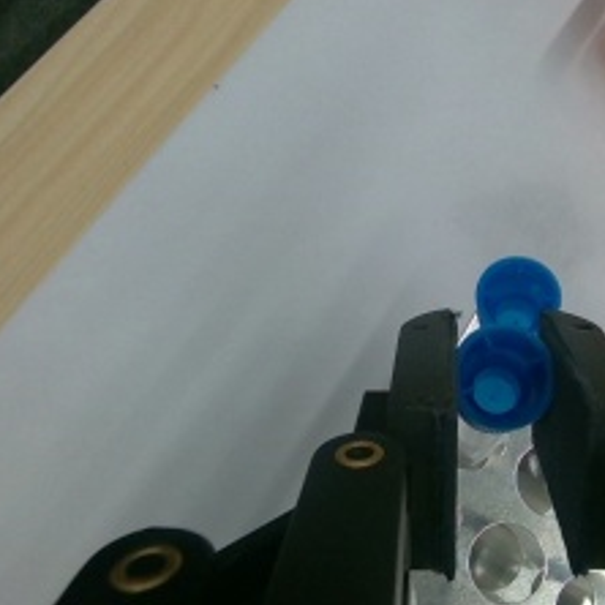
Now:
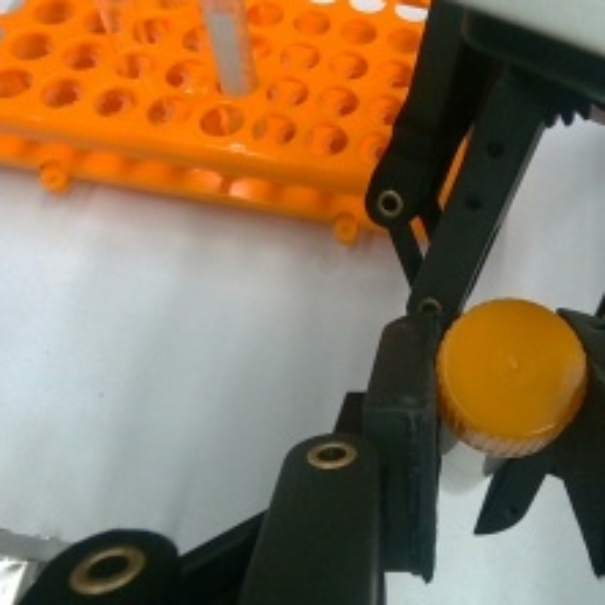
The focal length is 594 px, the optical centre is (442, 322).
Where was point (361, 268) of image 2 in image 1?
out of view
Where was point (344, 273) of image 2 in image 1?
out of view
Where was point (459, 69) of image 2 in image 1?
moved
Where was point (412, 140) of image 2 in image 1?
moved
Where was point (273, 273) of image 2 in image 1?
out of view
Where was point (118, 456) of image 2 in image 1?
out of view
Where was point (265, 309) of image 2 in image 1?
out of view
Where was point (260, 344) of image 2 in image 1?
out of view
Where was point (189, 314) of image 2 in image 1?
out of view
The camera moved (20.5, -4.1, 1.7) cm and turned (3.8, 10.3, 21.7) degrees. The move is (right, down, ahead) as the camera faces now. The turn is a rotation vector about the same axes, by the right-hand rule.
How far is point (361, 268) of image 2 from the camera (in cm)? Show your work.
Same point in image 1: out of view, so can't triangulate
Estimated depth ~ 28.0 cm
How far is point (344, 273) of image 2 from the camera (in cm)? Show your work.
Same point in image 1: out of view, so can't triangulate
Estimated depth ~ 27.9 cm
